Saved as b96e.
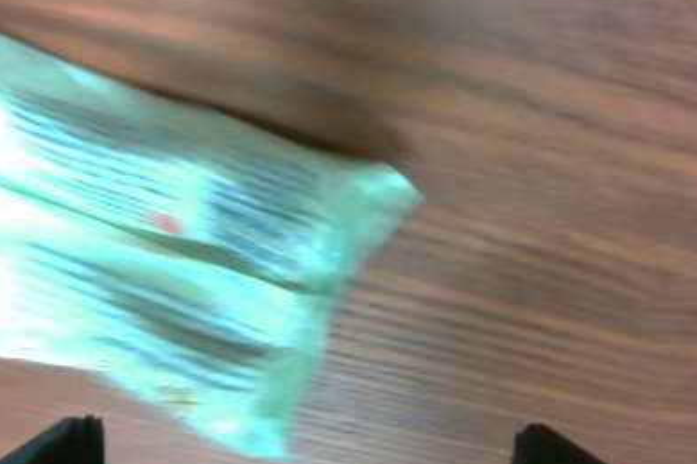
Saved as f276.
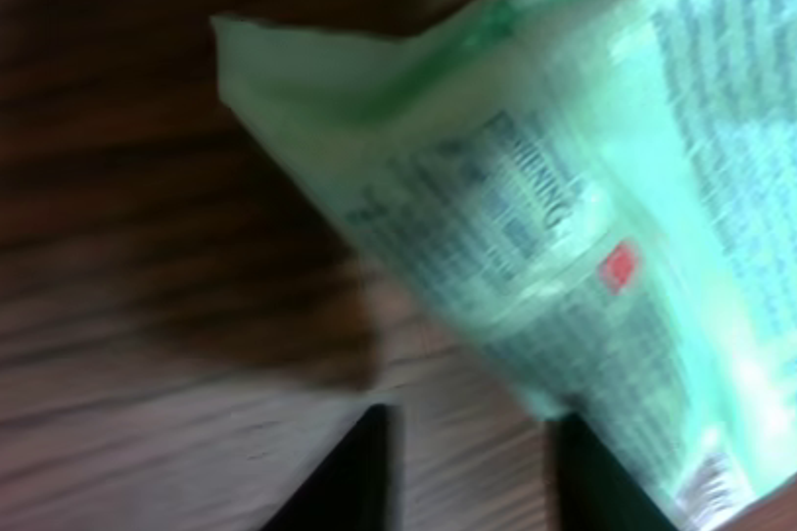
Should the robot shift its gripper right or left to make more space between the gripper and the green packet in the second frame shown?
left
